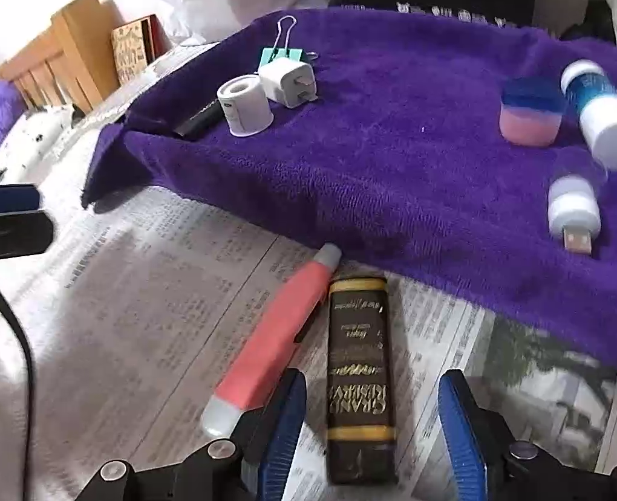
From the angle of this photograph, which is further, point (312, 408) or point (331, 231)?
point (331, 231)

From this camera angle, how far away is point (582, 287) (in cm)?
9.1

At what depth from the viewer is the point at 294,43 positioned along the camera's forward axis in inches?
11.96

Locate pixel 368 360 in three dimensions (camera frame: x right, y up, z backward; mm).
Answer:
(20, -37, -119)

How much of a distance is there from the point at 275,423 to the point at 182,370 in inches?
2.86

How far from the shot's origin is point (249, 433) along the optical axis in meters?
0.08

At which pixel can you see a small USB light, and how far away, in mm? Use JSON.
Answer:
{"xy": [574, 209], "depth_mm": 119}

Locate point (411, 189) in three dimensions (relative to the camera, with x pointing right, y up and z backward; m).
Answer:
(0.048, 0.029, -0.170)

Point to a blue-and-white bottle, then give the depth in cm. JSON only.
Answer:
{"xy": [604, 115], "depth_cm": 13.6}

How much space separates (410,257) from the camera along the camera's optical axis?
13.3 cm

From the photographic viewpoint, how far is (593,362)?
0.343 ft

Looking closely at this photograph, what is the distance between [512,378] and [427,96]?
0.18m

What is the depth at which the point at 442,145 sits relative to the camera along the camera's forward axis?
0.18 m

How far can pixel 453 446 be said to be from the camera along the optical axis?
0.09 metres

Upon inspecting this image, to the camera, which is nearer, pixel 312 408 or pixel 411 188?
pixel 312 408

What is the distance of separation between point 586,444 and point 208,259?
180 millimetres

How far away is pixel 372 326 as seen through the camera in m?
0.13

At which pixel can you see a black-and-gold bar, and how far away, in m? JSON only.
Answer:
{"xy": [360, 384], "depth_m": 0.115}

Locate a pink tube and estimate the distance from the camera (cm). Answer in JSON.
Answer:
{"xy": [268, 342], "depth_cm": 13.1}

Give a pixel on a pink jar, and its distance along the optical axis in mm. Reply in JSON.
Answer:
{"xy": [532, 110], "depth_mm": 155}

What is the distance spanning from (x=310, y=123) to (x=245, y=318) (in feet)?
0.42

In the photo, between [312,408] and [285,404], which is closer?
[285,404]
